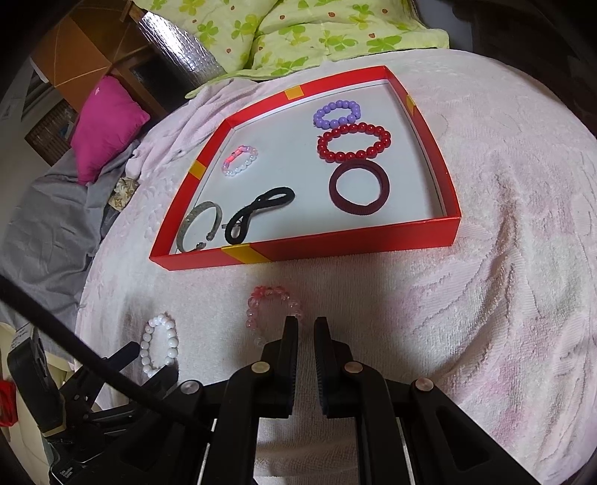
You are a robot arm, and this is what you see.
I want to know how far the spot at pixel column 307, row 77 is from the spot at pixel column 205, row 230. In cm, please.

41.1 cm

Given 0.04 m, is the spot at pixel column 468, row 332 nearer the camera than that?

Nope

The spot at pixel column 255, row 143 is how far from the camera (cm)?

26.3 cm

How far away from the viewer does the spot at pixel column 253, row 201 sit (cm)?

19.0 cm

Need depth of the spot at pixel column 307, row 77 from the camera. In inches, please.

14.7 in

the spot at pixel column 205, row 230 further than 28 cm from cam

Nope

